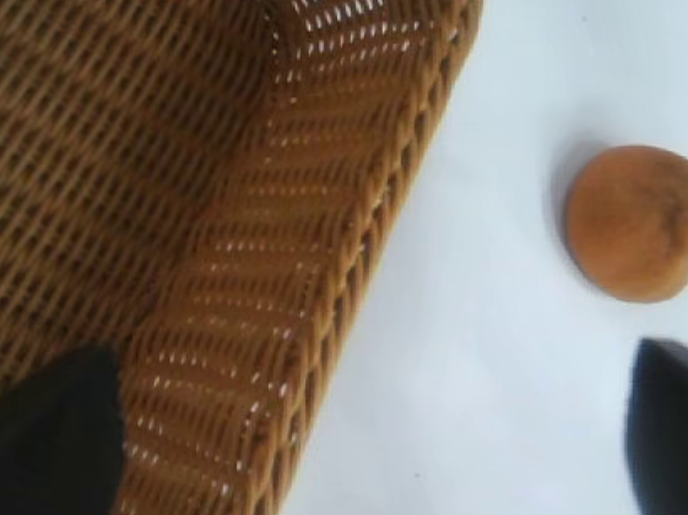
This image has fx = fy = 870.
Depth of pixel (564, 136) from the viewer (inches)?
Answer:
about 18 inches
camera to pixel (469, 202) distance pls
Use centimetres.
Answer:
about 42 centimetres
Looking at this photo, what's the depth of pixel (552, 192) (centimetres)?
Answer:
about 46 centimetres
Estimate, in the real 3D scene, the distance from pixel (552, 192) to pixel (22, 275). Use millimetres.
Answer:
about 272 millimetres
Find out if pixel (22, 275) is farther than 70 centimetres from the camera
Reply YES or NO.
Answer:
NO
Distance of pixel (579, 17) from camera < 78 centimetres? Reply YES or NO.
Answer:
YES
